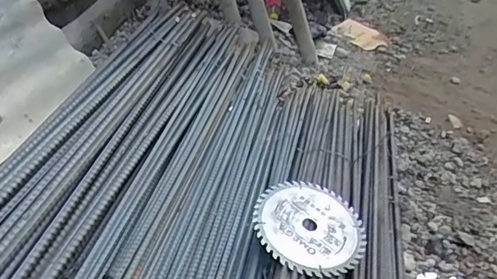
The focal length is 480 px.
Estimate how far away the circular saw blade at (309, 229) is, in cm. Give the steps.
Opposite edges: (253, 229), (365, 229)
Physical size ~ 17.8 cm
Size in pixels = 365 - 253 = 112 px
Distance = focal length * physical size / size in pixels = 480 * 17.8 / 112 = 76.3 cm
